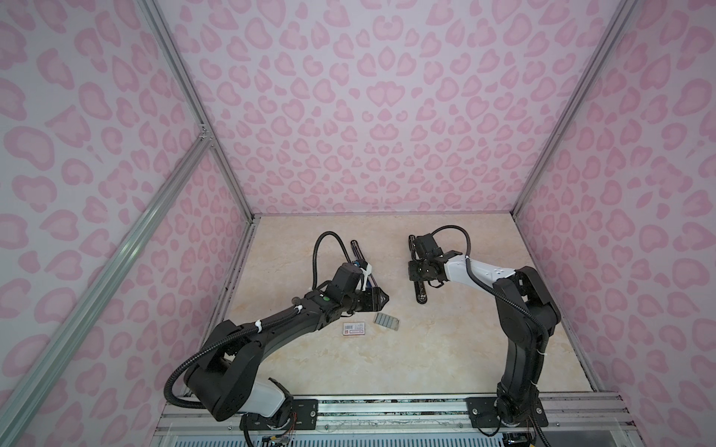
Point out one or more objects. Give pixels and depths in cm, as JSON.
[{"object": "red white staple box", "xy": [349, 328], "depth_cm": 88.8}, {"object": "aluminium base rail", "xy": [326, 420], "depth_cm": 74.4}, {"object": "grey staple box tray", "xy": [386, 320], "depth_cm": 91.8}]
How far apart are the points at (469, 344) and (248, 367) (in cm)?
68.5
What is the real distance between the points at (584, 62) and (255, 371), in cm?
115.3
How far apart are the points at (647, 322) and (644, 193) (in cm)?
32.8
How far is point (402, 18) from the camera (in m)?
0.746
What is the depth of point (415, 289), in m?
0.989
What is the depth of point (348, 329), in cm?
88.8
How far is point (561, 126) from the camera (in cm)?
93.7
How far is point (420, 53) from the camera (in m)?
0.808
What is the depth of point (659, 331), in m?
0.676
